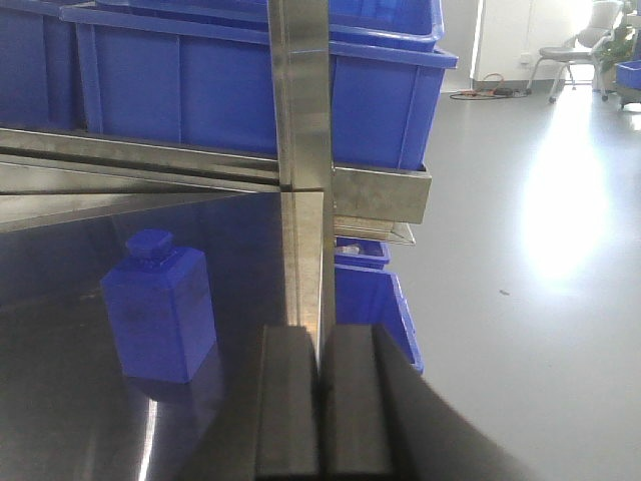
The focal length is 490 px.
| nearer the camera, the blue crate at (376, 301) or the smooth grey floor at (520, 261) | The blue crate |
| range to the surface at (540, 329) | 155 centimetres |
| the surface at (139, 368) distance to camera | 30 centimetres |
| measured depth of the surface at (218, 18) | 58 centimetres |
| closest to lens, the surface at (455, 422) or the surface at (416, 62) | The surface at (455, 422) |
